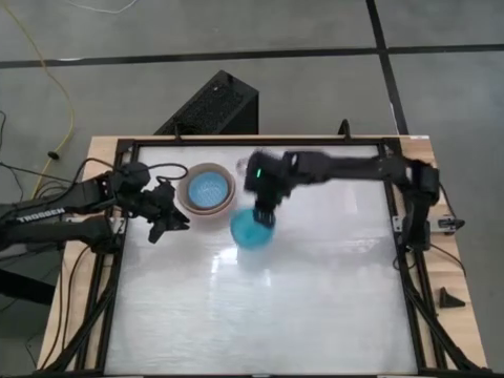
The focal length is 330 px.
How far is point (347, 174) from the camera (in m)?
0.708
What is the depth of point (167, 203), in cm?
88.9
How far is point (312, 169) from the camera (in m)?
0.723
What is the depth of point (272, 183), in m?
0.825
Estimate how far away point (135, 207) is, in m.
0.820
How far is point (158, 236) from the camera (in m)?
0.796
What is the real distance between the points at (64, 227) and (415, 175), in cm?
85.5
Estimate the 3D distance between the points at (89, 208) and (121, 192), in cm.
7.6
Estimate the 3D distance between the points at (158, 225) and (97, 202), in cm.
14.3
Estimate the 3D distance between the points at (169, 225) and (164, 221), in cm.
6.8
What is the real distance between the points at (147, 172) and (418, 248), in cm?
74.3
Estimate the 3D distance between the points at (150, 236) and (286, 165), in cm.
36.0
